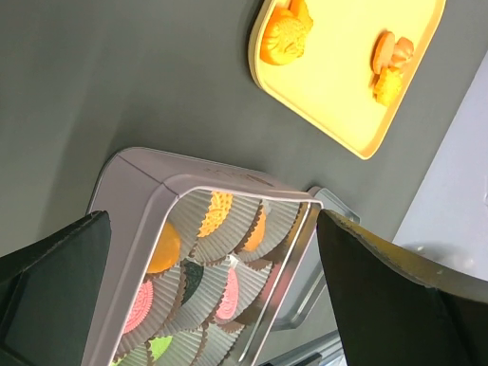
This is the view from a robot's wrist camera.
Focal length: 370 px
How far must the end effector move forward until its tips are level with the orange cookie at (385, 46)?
about 27.0 centimeters
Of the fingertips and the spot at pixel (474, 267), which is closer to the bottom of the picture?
the spot at pixel (474, 267)
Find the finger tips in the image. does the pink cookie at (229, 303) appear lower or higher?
lower
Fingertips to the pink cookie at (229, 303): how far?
about 18.5 centimeters
